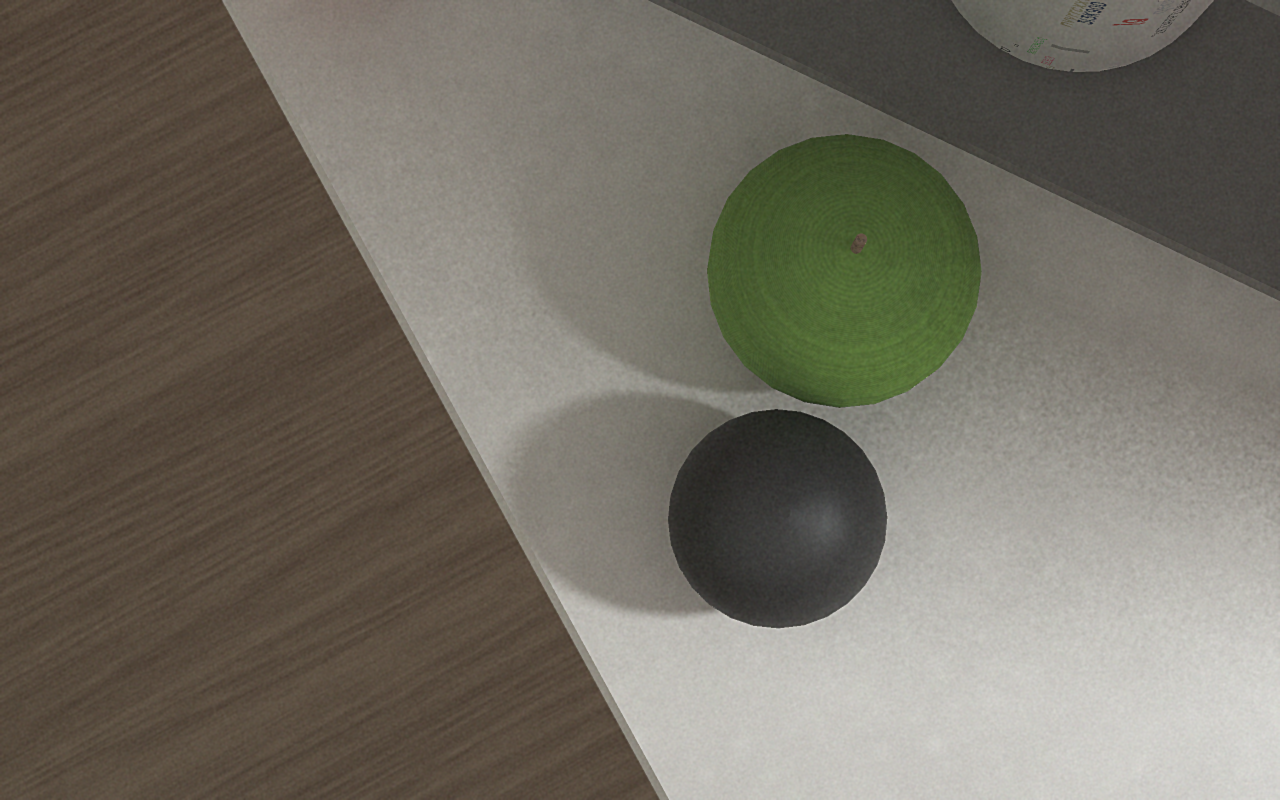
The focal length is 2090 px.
depth from camera for the ball at (777, 518)
[1] 0.45 m
[2] 0.84 m
Answer:
[1]
Tell me the distance between the camera and the surface at (13, 778).
[1] 1.24 m
[2] 0.57 m
Answer:
[1]
Give me the depth of the surface at (739, 753).
[1] 1.40 m
[2] 0.83 m
[3] 2.34 m
[4] 0.50 m
Answer:
[4]
How far into the scene is the surface at (824, 67), counting from the camera?
[1] 0.74 m
[2] 0.51 m
Answer:
[2]
What is the distance between the ball at (777, 518) and the surface at (739, 753), measured point to point?
[1] 0.07 m
[2] 0.03 m
[3] 0.05 m
[4] 0.02 m
Answer:
[1]
Which is closest to the camera between the surface at (370, 387) and the surface at (777, 201)?
[1] the surface at (370, 387)
[2] the surface at (777, 201)
Answer:
[2]
Measure the surface at (370, 387) to the surface at (777, 201), straight line.
[1] 0.84 m
[2] 2.51 m
[3] 0.48 m
[4] 1.45 m
Answer:
[1]
